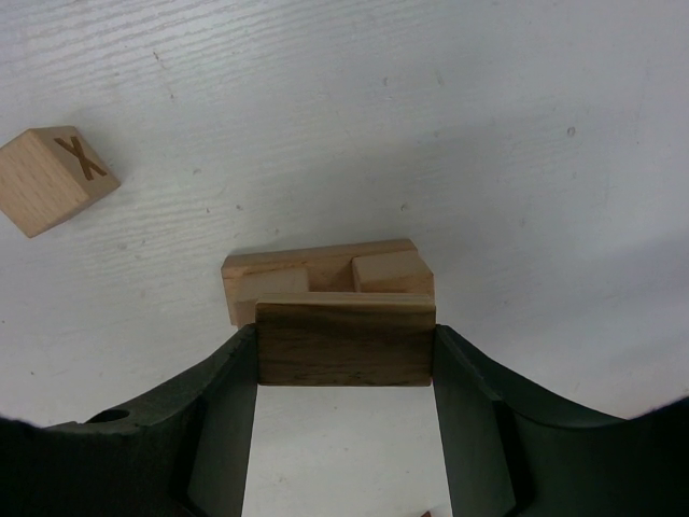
Is rightward gripper motion going to take it away from the tan base slab at (x=250, y=264)? True or false? True
Measured from the camera's view, what's the offset of the darker brown wooden slab at (x=345, y=341) from the tan base slab at (x=250, y=264) in left/right, up/down and forward/back? No need to be exact. Right 4 cm; down 2 cm; back 6 cm
